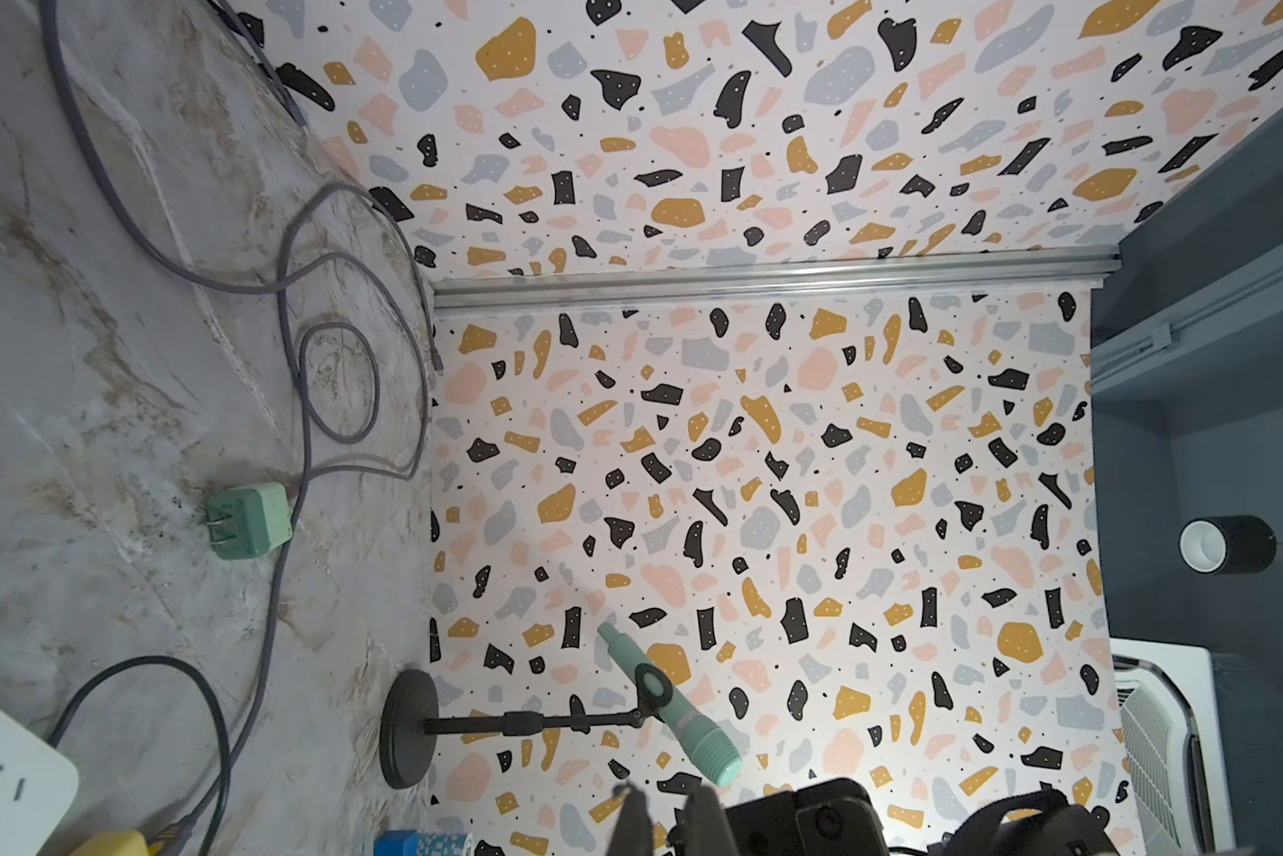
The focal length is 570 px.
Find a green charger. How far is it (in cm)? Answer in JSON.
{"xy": [245, 512], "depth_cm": 36.2}
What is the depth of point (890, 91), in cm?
52.1
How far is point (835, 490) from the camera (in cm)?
80.9
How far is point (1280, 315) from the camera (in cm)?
197.7
